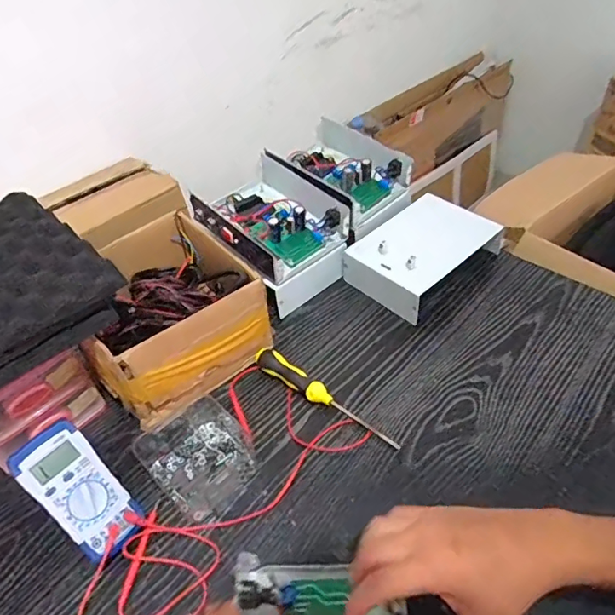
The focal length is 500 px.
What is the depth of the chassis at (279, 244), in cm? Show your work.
Edges: (191, 193), (291, 312)
Physical size across the view ~ 23.6 cm
Size in pixels = sqrt((291 - 191)**2 + (312 - 193)**2) = 155 px
Depth = focal length * physical size / size in pixels = 500 * 23.6 / 155 = 76.1 cm
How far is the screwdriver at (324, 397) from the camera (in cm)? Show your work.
Edges: (258, 352), (397, 450)
Physical size across the view ~ 21.0 cm
Size in pixels = sqrt((397 - 258)**2 + (450 - 352)**2) = 170 px
Depth = focal length * physical size / size in pixels = 500 * 21.0 / 170 = 61.8 cm
